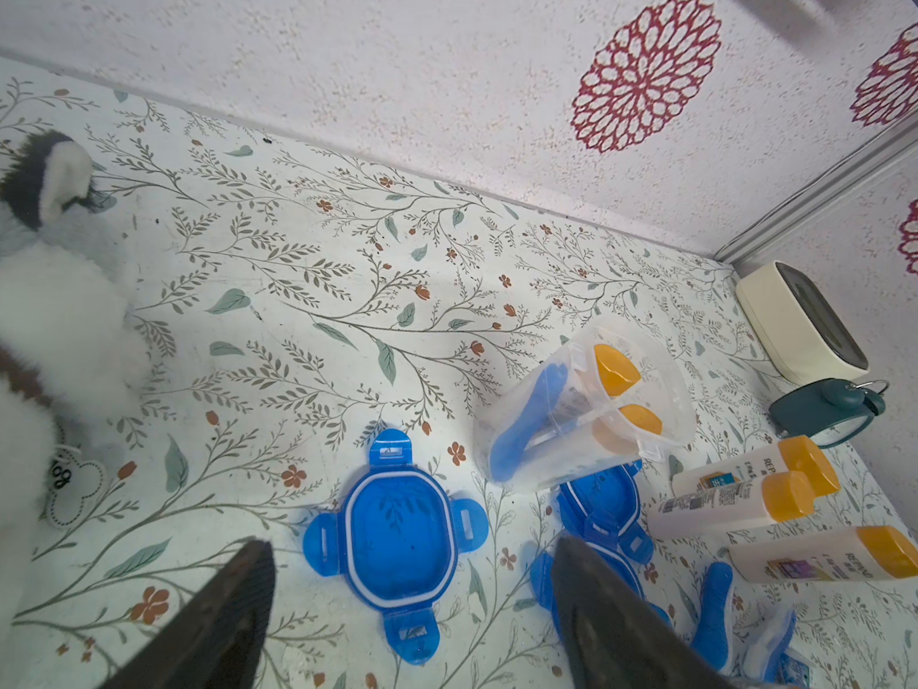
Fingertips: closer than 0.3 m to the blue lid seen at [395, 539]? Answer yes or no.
yes
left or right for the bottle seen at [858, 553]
Right, judging by the image.
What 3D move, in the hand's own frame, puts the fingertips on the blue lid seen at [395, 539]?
Move 0.019 m to the left, 0.137 m down and 0.110 m forward.
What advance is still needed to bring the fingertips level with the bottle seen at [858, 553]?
That'd be 0.139 m.
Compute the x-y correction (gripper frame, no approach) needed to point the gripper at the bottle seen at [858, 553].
The in-plane displacement from the gripper axis to the bottle seen at [858, 553] amounts to 0.346 m to the right and 0.191 m down.
